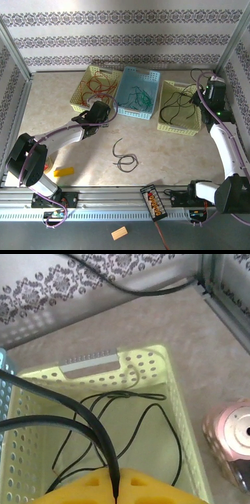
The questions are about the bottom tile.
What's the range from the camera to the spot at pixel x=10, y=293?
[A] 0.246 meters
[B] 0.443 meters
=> [B]
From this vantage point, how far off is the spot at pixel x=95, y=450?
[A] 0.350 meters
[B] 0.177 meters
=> [A]
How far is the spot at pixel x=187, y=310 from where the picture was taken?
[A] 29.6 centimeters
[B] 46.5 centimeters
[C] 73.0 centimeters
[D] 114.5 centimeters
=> [B]
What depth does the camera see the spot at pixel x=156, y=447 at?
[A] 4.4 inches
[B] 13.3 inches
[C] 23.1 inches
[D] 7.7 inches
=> [B]
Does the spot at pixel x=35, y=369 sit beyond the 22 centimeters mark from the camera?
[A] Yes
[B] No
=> [A]
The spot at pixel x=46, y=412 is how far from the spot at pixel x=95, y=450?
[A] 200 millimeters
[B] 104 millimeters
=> [B]
